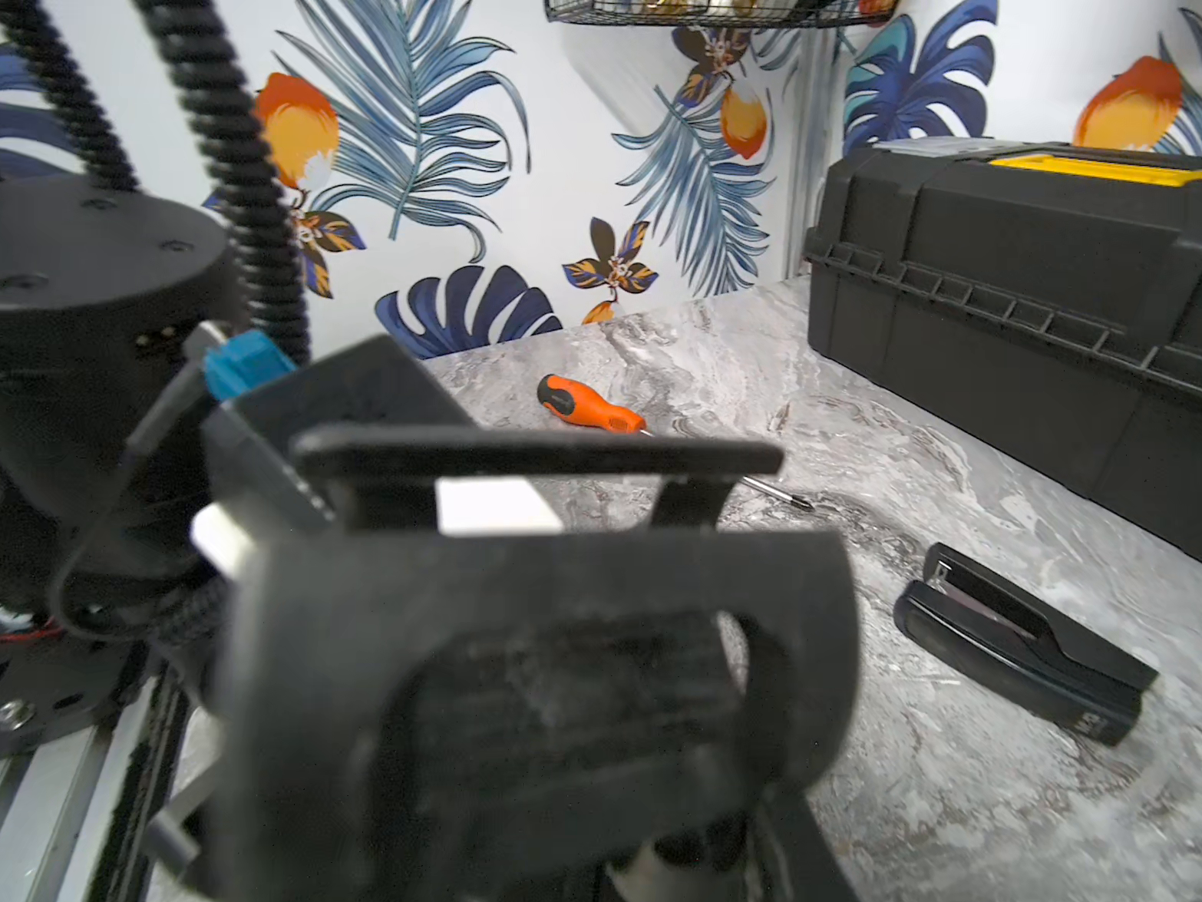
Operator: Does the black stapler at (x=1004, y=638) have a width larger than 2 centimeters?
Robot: Yes.
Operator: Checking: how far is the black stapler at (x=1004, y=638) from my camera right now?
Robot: The black stapler at (x=1004, y=638) sits about 24.6 centimeters away.
